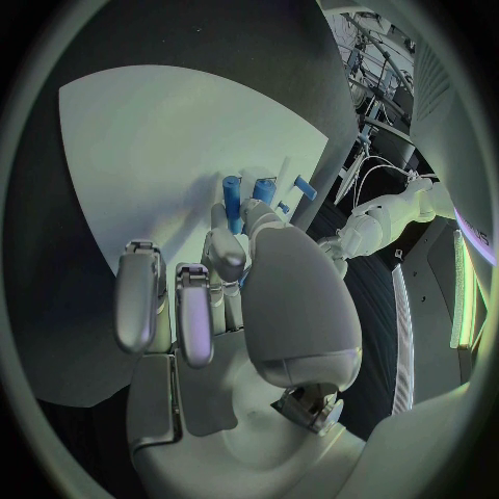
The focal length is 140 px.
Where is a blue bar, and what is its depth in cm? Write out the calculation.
Position in the image: (264, 191)
Edges: (254, 185), (274, 195)
Apparent span = √((274 − 254)² + (195 − 185)²) = 22 px
True span ≈ 2.4 cm
Distance from the camera = focal length × true span ÷ apparent span = 140 × 2.4 ÷ 22 = 15.3 cm
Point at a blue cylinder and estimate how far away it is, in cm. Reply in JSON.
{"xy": [304, 186], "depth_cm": 22.6}
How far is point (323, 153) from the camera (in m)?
0.288
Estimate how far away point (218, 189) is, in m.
0.132
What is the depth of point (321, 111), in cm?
17.5
